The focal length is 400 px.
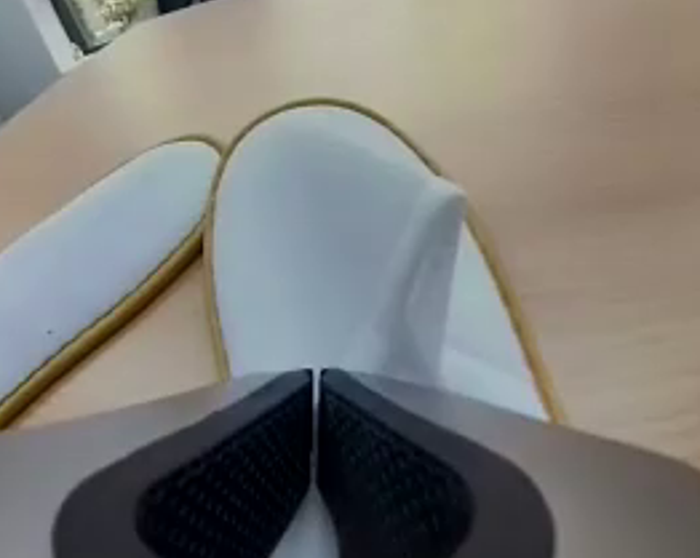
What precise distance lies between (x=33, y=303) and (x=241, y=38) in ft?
1.130

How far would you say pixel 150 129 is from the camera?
258mm

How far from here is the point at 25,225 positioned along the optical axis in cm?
21.3

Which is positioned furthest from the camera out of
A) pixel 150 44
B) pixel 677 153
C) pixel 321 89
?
pixel 150 44

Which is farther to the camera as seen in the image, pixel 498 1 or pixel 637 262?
pixel 498 1

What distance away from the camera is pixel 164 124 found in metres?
0.258

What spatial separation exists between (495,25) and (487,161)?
17.6 cm

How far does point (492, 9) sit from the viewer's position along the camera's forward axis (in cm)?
27.9

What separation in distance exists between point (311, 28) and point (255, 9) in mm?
204

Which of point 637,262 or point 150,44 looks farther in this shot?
point 150,44

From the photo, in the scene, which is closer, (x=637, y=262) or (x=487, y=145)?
(x=637, y=262)

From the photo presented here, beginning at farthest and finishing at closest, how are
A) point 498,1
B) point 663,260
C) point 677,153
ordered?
point 498,1 > point 677,153 > point 663,260

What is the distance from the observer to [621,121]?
0.157 m

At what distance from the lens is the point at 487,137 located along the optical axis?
0.171 meters

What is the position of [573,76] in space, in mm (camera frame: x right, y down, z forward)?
(127, -106, 189)

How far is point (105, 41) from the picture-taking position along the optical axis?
7.374 ft

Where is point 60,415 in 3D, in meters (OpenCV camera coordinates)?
(-0.115, 0.062, 0.144)

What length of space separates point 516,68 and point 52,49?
3148 mm

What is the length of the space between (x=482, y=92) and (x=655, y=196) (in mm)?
108

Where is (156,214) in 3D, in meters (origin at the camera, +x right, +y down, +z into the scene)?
(-0.094, -0.028, 0.180)

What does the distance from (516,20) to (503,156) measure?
18.3cm

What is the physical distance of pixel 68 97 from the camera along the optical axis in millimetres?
398

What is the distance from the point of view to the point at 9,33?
1882 mm
